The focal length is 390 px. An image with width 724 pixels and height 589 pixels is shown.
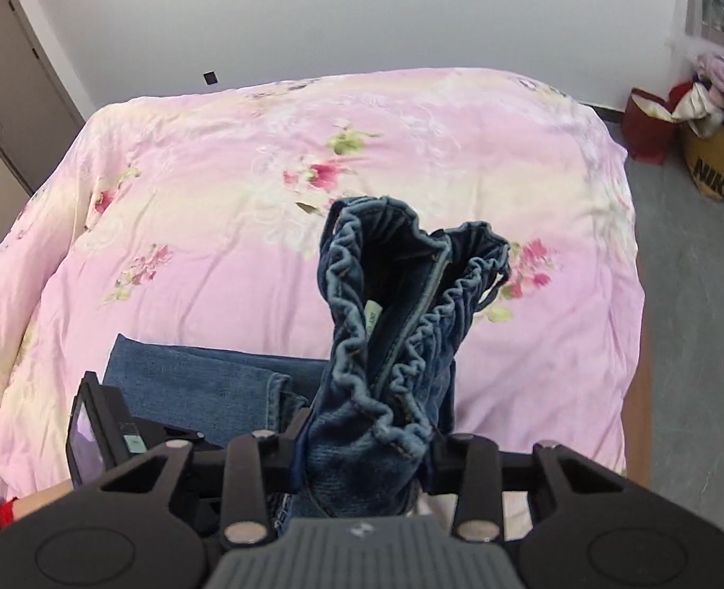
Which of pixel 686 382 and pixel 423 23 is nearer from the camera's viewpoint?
pixel 686 382

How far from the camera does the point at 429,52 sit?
5.225 feet

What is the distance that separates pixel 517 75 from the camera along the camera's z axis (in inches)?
29.03

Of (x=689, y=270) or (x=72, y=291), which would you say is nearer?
(x=72, y=291)

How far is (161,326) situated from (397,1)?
1678 millimetres

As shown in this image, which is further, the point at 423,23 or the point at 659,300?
the point at 423,23

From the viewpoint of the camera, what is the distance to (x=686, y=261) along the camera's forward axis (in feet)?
3.623

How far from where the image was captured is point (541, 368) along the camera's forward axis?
0.370 meters

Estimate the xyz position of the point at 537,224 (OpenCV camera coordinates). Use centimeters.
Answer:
(22.8, -9.5, 47.6)

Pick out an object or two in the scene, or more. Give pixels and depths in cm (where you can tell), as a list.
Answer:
- jeans (368,349)
- elastic waistband (400,286)
- pink bedspread (263,190): 65.6 cm

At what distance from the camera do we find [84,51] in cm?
185.4

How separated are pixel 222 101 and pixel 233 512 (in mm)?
1081

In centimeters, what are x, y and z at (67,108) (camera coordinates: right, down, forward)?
(-228.5, -151.2, 220.0)

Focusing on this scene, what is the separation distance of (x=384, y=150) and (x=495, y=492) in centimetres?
64.9

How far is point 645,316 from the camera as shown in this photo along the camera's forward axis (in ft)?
1.429

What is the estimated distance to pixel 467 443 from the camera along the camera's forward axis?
93 millimetres

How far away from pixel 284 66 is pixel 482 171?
1721 mm

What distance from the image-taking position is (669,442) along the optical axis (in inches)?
31.15
